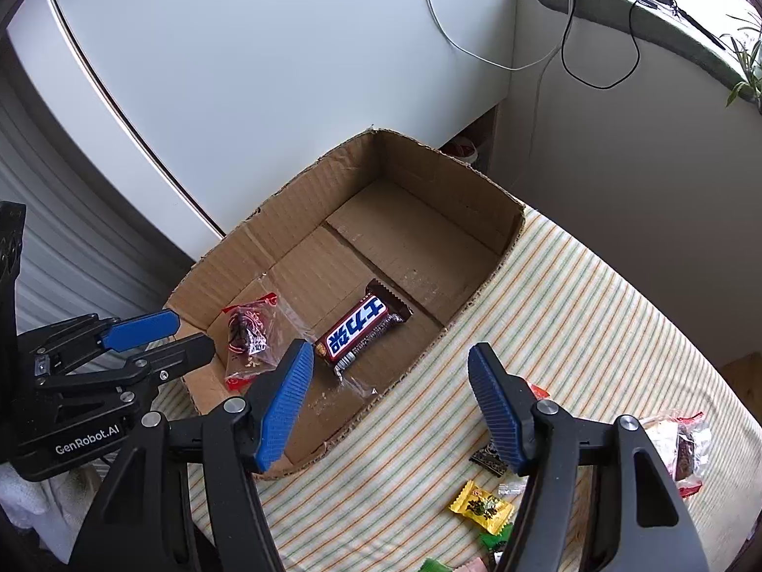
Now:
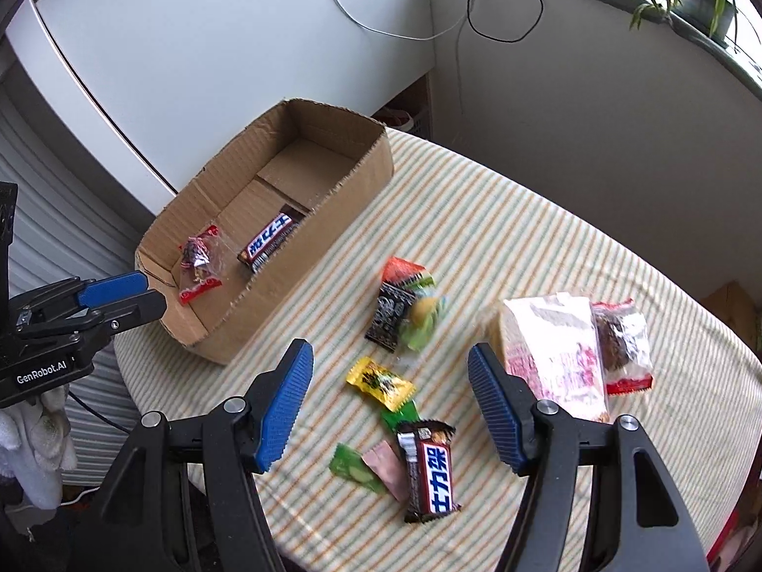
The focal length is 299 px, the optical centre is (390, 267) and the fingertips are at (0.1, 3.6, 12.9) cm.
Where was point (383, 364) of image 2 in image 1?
[486, 486]
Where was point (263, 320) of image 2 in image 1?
[342, 426]
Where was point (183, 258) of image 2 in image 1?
[232, 338]
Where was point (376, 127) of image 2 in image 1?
[509, 203]
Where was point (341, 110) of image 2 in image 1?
[459, 165]
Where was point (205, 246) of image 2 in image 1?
[260, 320]
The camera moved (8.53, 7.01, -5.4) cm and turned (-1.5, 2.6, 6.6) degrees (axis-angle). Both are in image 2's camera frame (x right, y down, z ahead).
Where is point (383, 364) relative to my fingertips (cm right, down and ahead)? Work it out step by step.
Match in image 1: (486, 486)
Lens distortion: too large to triangulate
Depth ≈ 22.5 cm
Right of the camera ≈ -0.6 cm
Down from the camera ≈ 7.6 cm
From the fingertips = (right, down, depth) − fingertips = (-0.6, 7.6, 22.5) − (0.1, 3.6, 12.9) = (-0.7, 4.0, 9.6) cm
Would closing now pinch that exact spot? no
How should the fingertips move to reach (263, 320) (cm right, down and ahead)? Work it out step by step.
Match in image 1: (342, 426)
Lens distortion: too large to triangulate
Depth ≈ 24.3 cm
Right of the camera ≈ -11.2 cm
Down from the camera ≈ 4.7 cm
From the fingertips = (right, down, depth) − fingertips = (-11.2, 4.7, 24.3) − (0.1, 3.6, 12.9) = (-11.3, 1.1, 11.4) cm
Would closing now pinch that exact spot? no
